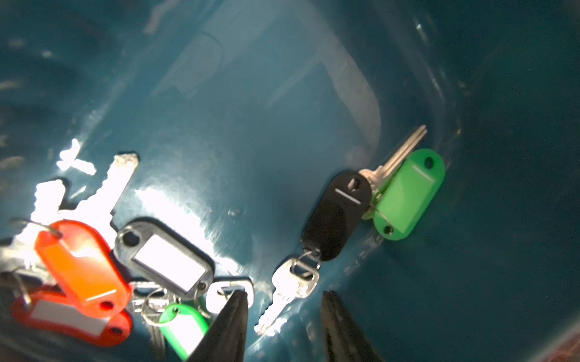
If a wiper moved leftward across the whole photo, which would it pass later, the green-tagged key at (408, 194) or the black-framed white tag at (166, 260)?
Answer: the black-framed white tag
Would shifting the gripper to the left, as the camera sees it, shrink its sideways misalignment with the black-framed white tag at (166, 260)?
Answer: yes
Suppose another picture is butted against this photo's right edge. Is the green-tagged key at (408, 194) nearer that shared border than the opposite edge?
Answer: yes
